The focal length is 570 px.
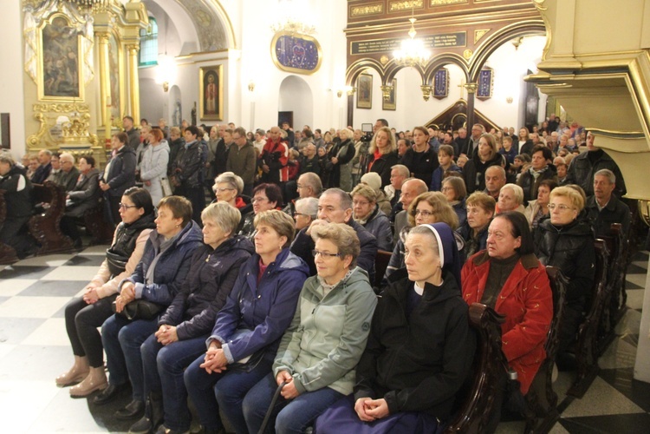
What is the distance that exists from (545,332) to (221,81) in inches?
514

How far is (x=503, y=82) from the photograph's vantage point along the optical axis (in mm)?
19750

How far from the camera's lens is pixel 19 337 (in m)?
4.45

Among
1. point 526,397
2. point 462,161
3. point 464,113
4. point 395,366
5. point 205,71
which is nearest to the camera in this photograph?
point 395,366

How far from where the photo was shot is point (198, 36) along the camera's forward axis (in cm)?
1521

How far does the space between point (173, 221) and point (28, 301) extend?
2.63 m

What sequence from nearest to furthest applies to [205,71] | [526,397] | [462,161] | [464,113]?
[526,397] → [462,161] → [205,71] → [464,113]

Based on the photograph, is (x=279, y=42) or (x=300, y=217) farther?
(x=279, y=42)

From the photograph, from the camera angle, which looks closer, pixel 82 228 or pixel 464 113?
pixel 82 228

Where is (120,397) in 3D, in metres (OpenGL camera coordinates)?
(-1.26, -1.11, -3.55)

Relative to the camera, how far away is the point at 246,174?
8672 mm

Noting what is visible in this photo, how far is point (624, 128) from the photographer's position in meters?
3.06

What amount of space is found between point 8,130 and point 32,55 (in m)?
1.36

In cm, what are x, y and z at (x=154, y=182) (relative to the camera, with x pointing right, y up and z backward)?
(-233, 47, -785)

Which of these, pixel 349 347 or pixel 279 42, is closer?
pixel 349 347

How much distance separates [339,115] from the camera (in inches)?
683

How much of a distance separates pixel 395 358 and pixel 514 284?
0.83m

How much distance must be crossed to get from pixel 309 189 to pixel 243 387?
7.23 feet

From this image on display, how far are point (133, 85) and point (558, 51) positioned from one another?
38.0 feet

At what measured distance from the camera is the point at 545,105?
19.9 meters

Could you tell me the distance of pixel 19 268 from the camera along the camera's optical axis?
258 inches

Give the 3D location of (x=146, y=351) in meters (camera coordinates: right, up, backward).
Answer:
(-1.00, -0.75, -3.20)

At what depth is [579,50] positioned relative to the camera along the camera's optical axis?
9.20 ft
